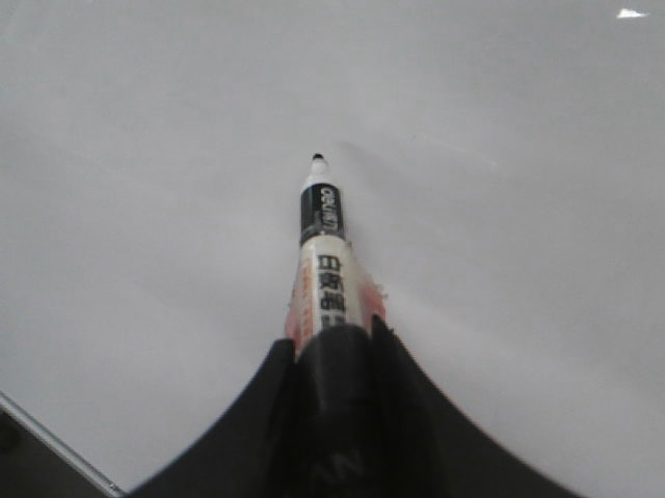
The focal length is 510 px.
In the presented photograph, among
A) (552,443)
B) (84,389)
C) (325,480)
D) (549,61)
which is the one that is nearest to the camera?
(325,480)

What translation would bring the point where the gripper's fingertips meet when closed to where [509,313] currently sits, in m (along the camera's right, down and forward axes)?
(0.077, 0.002, 0.112)

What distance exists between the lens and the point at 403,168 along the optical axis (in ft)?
0.83

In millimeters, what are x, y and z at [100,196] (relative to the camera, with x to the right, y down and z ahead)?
(-135, -24, 305)

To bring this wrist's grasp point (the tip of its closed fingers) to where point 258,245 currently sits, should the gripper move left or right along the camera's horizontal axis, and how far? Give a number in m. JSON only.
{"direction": "left", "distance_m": 0.041}

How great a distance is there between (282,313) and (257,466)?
19.6 cm

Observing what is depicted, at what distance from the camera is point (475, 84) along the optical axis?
0.829 ft

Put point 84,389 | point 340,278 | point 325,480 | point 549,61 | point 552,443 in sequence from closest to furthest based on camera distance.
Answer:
point 325,480 → point 340,278 → point 552,443 → point 549,61 → point 84,389

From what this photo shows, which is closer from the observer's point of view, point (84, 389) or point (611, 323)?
point (611, 323)

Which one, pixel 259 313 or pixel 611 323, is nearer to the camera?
pixel 611 323

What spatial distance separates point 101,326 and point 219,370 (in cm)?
8.4

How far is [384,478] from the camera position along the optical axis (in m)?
0.06

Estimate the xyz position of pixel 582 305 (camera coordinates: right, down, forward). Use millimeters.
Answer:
(109, 29, 222)

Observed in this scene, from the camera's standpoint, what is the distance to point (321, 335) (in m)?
0.11

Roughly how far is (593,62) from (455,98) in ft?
0.21

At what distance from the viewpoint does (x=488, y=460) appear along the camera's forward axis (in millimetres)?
68

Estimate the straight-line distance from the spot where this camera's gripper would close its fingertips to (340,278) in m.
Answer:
0.03

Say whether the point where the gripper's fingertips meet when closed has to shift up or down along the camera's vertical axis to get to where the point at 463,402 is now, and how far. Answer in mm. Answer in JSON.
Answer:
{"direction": "down", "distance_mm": 39}

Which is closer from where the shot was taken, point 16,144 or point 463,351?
point 463,351

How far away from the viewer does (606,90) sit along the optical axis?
23.7cm

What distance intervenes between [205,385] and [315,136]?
14.7 cm

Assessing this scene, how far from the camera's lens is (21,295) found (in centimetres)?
32.6

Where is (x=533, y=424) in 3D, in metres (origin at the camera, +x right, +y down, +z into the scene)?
(0.086, 0.079, 0.217)

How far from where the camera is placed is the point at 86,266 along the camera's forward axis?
0.32 m

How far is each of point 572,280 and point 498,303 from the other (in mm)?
32

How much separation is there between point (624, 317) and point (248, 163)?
0.632ft

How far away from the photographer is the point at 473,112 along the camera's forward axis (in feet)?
0.82
